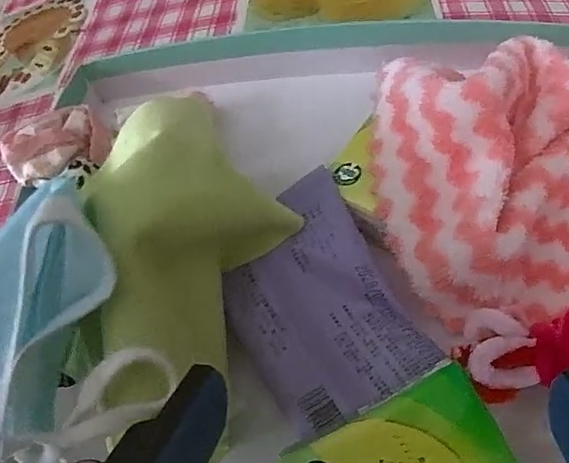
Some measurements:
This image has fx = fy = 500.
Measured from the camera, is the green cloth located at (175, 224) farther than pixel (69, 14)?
no
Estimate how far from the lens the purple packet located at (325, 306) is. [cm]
roughly 17.3 cm
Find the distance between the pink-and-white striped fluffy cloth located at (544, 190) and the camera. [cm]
roughly 15.7 cm
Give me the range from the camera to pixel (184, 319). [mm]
roughly 141 mm
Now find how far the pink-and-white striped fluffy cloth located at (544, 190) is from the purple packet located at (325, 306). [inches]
roughly 3.4 in
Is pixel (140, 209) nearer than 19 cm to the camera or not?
yes
